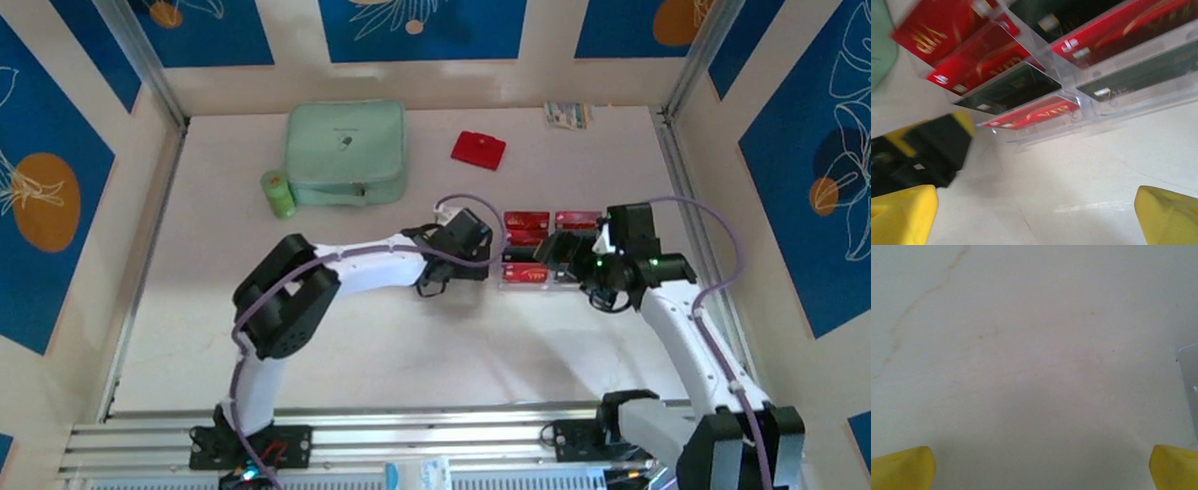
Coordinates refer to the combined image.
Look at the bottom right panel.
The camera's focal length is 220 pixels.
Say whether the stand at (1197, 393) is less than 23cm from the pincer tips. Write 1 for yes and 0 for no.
1
